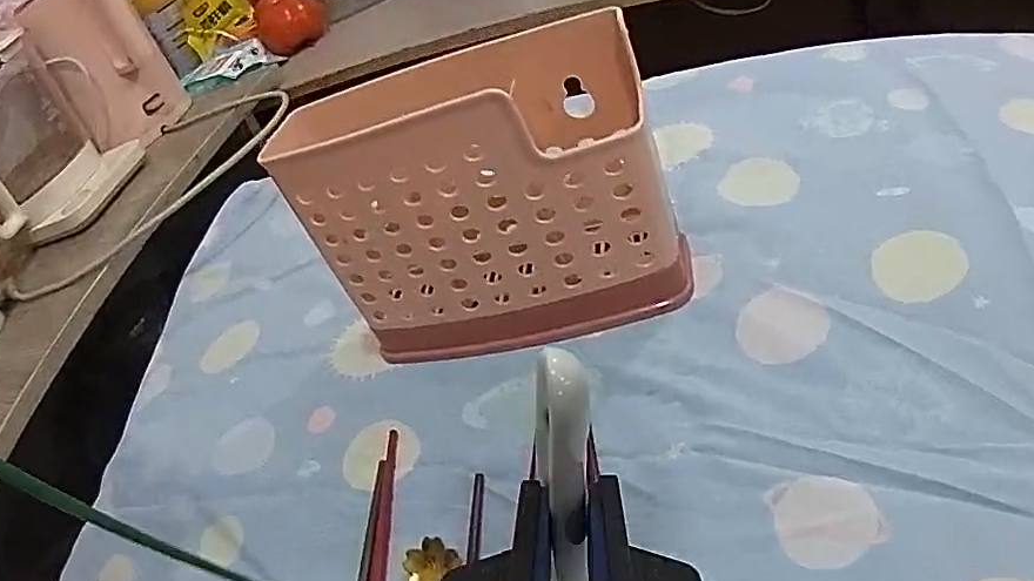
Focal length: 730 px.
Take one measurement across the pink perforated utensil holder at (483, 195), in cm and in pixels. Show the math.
Physical span ≈ 16.1 cm
Edges: (433, 60), (514, 348)
Apparent span = √((514 - 433)² + (348 - 60)²) = 299 px
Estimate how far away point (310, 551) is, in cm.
34.0
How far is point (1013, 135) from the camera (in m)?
0.398
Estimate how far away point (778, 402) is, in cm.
31.9
